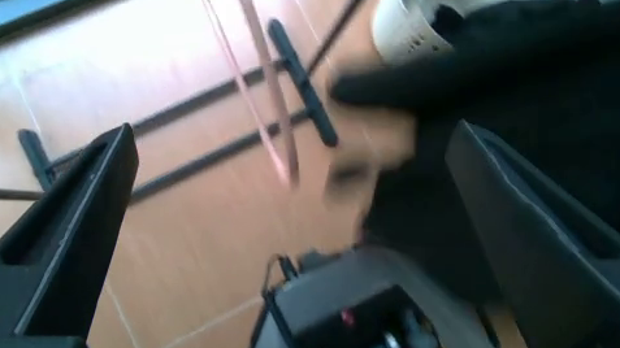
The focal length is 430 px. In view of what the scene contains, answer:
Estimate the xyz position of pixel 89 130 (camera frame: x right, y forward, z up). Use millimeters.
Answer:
(-608, 1102, 119)

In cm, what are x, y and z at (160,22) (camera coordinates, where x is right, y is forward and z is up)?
(-43.5, 117.3, 44.0)

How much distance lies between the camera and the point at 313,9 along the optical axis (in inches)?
50.64

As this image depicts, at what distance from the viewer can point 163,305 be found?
110.4 cm

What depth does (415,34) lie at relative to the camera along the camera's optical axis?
1038mm

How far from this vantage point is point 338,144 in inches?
49.37

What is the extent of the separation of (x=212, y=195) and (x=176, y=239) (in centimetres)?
15.4

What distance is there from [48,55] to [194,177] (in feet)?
1.757

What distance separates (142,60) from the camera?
1152 mm

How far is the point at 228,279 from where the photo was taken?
1147 mm

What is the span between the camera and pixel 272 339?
35.31 inches

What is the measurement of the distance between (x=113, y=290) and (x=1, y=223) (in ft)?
1.126

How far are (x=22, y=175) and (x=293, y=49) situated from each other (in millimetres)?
825

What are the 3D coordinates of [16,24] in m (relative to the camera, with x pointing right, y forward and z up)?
(-0.810, 1.066, 0.414)

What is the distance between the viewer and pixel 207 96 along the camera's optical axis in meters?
1.178

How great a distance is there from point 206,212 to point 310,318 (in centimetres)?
41.9

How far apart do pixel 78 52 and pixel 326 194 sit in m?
0.809

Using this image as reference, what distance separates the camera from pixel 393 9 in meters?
1.070
